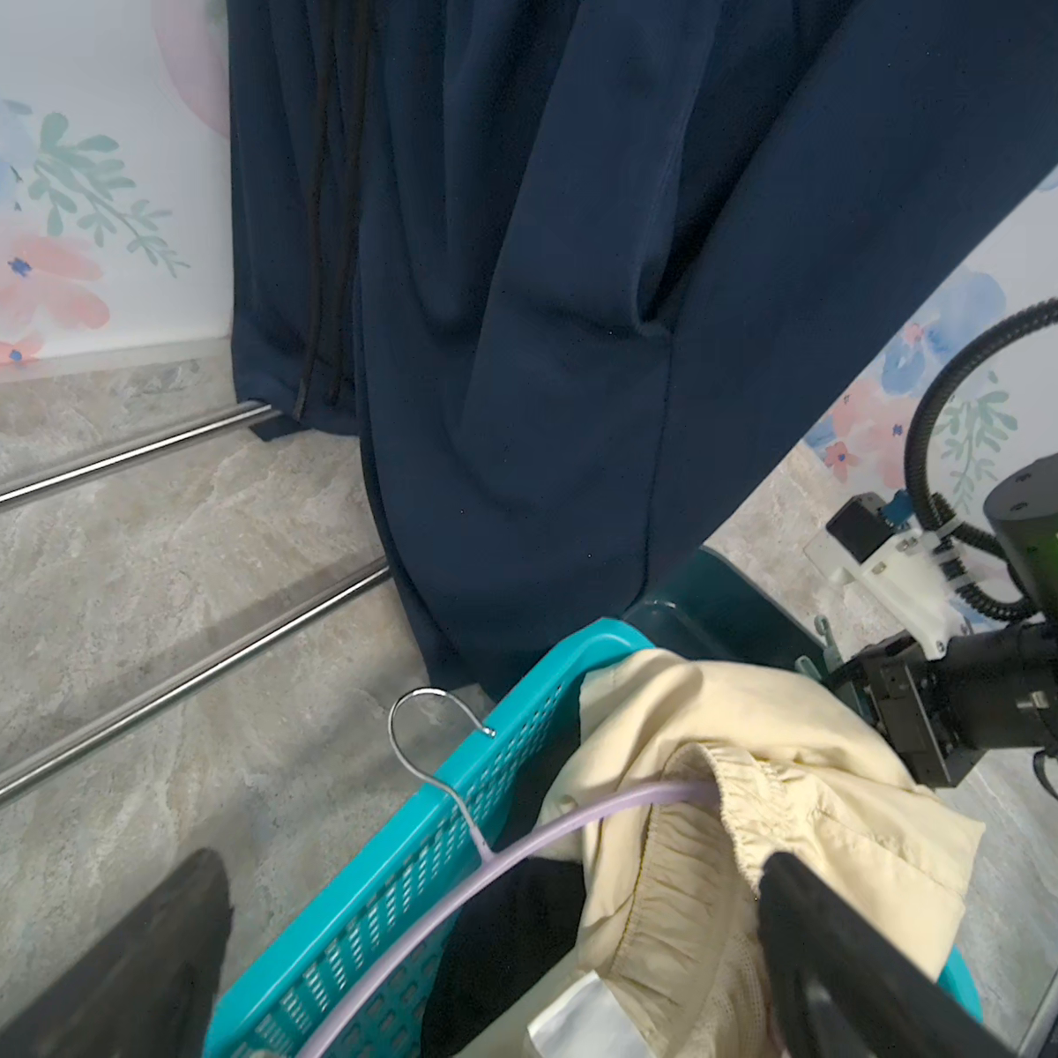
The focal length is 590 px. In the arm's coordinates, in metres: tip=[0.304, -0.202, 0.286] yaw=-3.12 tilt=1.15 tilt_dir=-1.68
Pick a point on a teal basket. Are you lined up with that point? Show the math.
Teal basket: pixel (403, 879)
Spot straight below the gripper: (381, 961)
Offset right in the picture ≈ 0.010 m
Offset up in the picture ≈ 0.031 m
Picture right, in the arm's axes = (cos(yaw), sin(yaw)) = (cos(-3.12), sin(-3.12)) = (-1.000, -0.022)
Picture up, in the arm's axes = (-sin(yaw), cos(yaw)) = (0.022, -1.000)
Move = offset right * picture right + offset up * picture up = 0.010 * (-1.000, -0.022) + 0.031 * (0.022, -1.000) = (-0.009, -0.031) m
Target = tip + move = (0.304, -0.202) + (-0.009, -0.031) = (0.295, -0.233) m
Distance to move = sqrt((-0.009)^2 + (-0.031)^2) = 0.032 m
Lined up (within 0.02 m)? 0.032 >= 0.02, so no
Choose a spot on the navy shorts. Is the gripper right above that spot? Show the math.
Navy shorts: pixel (543, 321)
Spot straight below the gripper: (381, 961)
Offset right in the picture ≈ 0.022 m
Offset up in the picture ≈ 0.184 m
Picture right, in the arm's axes = (cos(yaw), sin(yaw)) = (cos(-3.12), sin(-3.12)) = (-1.000, -0.022)
Picture up, in the arm's axes = (-sin(yaw), cos(yaw)) = (0.022, -1.000)
Move = offset right * picture right + offset up * picture up = 0.022 * (-1.000, -0.022) + 0.184 * (0.022, -1.000) = (-0.018, -0.184) m
Target = tip + move = (0.304, -0.202) + (-0.018, -0.184) = (0.286, -0.386) m
Distance to move = sqrt((-0.018)^2 + (-0.184)^2) = 0.185 m
Lined up (within 0.02 m)? 0.185 >= 0.02, so no
